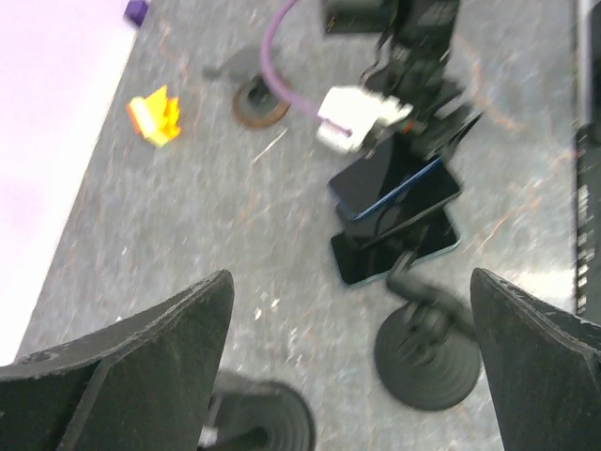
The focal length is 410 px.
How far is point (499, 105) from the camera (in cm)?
50.8
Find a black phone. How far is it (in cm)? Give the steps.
Location: (436, 190)
Edges: (344, 230), (458, 183)
Apparent size = √((458 − 344)² + (230 − 183)²) = 123 px
Real size ≈ 14.5 cm
Distance from the camera = focal length × real size ÷ apparent size = 410 × 14.5 ÷ 123 = 48.3 cm
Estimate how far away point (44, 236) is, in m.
0.60
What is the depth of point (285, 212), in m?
0.53
